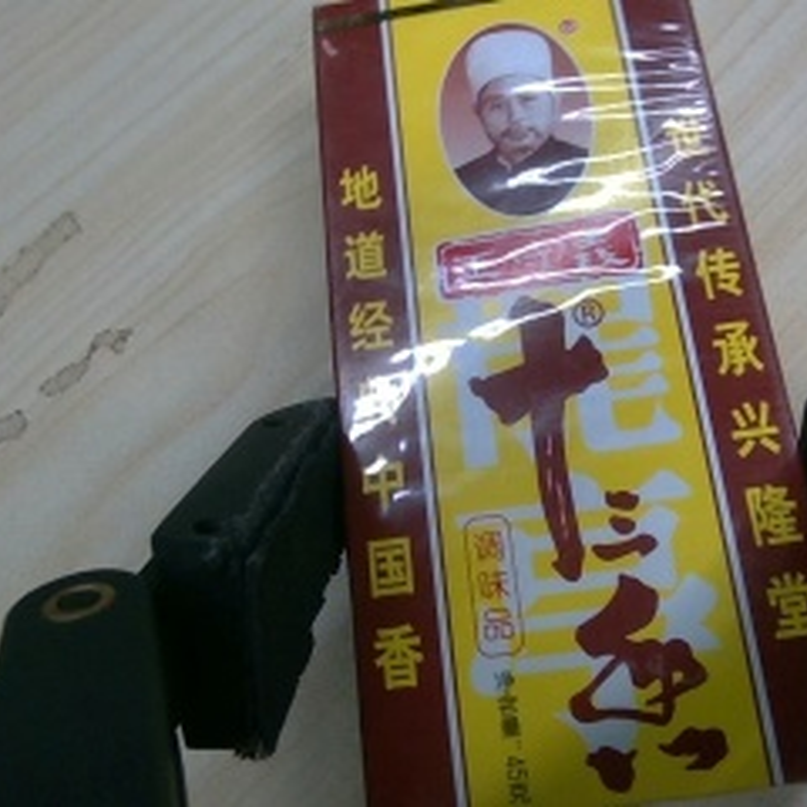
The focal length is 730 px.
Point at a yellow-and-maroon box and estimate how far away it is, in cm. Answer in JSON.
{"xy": [600, 647], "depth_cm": 7.5}
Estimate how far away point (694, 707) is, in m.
0.073
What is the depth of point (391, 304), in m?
0.087
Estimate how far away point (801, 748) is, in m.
0.073
